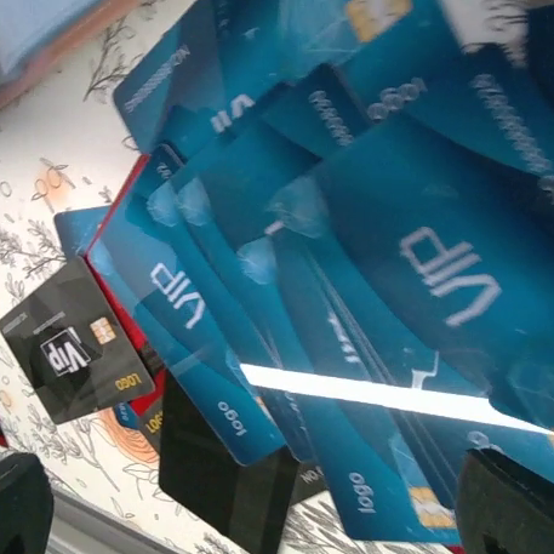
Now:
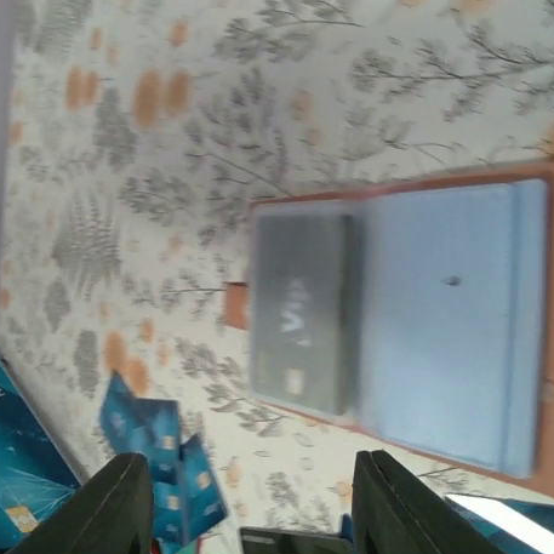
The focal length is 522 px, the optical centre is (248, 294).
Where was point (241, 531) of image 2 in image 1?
[0, 327]
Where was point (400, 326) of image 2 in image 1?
out of view
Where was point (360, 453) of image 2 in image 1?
on the gripper
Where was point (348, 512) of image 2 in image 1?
[57, 210]
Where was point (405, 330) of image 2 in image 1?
out of view
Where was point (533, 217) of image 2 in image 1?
out of view
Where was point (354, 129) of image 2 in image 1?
out of view
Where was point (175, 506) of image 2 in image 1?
out of view
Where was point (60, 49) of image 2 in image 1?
out of view
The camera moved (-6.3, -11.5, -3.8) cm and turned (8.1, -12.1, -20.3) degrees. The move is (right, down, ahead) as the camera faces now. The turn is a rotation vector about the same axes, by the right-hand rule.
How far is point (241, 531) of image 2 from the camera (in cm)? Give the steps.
Same point in image 1: (0, 327)
Lens distortion: small
Corrected for the turn = (0, 327) rotated by (-8.1, 12.1, 20.3) degrees = (112, 331)
Shift in y = 331 - 531 = -200 px
Pixels from centre = 331 - 294 = 37 px
Depth = (focal length * move down - pixels from centre * move ahead) / shift = (522 * (-11.5) - 37 * (-3.8)) / (-200) = (-6003 - (-140.6)) / (-200) = -5862.4 / (-200) = 29.3 cm
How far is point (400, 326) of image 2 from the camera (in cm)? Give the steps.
Same point in image 1: out of view, so can't triangulate
Estimated depth ≈ 19.8 cm
